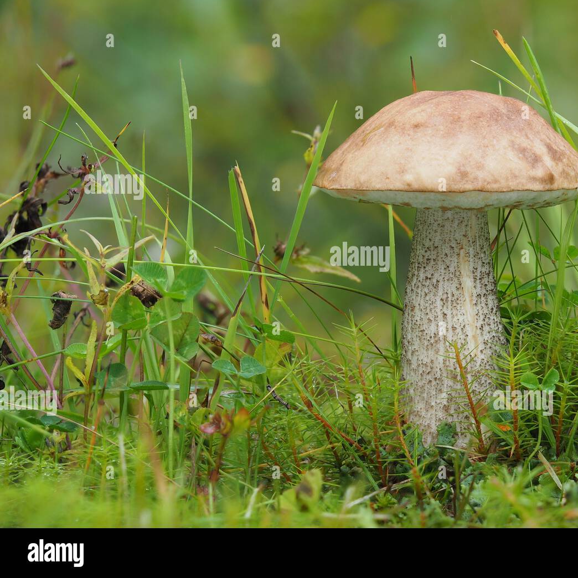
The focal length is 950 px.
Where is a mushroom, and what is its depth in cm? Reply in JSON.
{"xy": [453, 226], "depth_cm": 38.3}
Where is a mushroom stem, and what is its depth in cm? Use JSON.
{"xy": [449, 319], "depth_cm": 38.2}
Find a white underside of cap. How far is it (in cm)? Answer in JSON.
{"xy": [460, 199], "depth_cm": 34.8}
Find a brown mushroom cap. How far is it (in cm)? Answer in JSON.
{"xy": [455, 155], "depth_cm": 33.8}
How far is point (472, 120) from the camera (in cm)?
35.1
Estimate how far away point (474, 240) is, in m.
0.383
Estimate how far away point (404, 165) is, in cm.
33.9
